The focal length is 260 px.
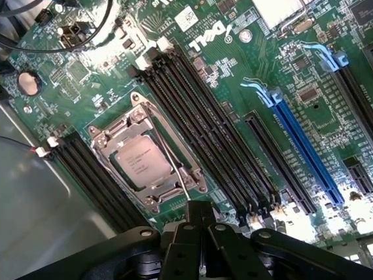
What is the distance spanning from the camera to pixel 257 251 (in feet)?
0.330

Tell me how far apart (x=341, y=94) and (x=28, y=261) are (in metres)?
0.262

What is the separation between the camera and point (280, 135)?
19.1cm

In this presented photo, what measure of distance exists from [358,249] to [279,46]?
0.166 meters

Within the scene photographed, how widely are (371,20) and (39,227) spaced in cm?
28.5

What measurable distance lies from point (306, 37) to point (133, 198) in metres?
0.197

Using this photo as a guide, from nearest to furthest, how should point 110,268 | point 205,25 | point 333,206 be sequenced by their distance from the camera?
point 110,268
point 205,25
point 333,206

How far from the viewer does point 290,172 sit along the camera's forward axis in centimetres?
19.0

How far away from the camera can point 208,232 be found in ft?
0.361

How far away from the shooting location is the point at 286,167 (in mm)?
189

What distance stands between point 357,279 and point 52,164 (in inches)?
10.15

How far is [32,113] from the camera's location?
0.242m

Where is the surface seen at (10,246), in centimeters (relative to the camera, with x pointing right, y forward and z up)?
(-13.6, 19.4, -8.3)

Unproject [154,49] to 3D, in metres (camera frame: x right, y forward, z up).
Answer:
(-0.021, 0.170, 0.060)

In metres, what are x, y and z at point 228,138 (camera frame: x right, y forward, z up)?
(0.032, 0.200, 0.001)

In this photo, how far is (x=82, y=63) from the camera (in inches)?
8.21

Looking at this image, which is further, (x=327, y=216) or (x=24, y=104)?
(x=24, y=104)

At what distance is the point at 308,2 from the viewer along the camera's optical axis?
0.150 meters

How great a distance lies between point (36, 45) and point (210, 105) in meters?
0.157

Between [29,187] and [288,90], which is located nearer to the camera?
[288,90]

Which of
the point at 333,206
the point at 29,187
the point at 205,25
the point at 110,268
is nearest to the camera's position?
the point at 110,268

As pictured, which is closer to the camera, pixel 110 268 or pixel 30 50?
pixel 110 268

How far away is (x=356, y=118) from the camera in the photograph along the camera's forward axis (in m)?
0.172
